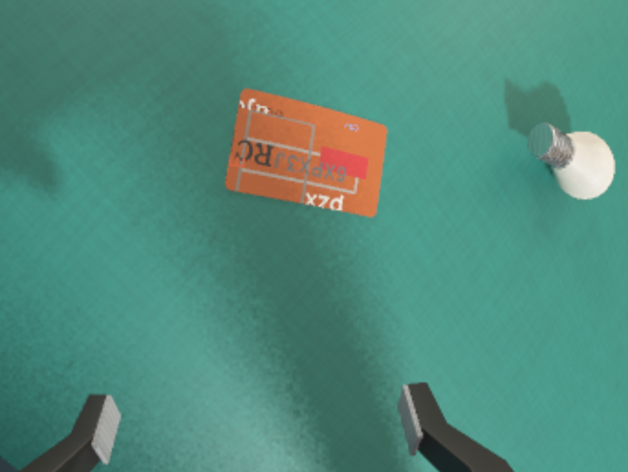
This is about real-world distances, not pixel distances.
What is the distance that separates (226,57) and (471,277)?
7.92 inches

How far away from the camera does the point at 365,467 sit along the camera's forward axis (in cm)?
24.7

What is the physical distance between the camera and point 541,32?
0.965 ft

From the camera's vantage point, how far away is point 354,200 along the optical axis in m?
0.233

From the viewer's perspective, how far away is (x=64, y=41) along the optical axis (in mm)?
173

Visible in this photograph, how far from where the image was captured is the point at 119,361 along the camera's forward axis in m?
0.190

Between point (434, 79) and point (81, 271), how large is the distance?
0.764 ft

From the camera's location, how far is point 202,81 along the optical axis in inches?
7.90

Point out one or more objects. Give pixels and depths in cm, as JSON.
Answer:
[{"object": "card", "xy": [306, 154], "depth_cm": 22.2}, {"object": "bulb", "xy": [573, 160], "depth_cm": 25.5}]

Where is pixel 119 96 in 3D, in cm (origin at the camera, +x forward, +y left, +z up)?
(18.6, 9.4, 7.0)

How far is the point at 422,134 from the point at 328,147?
0.064 meters

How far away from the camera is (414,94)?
0.247 metres

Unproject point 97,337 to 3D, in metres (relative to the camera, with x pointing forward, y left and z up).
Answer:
(0.186, 0.106, -0.050)

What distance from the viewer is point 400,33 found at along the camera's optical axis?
24.2 centimetres
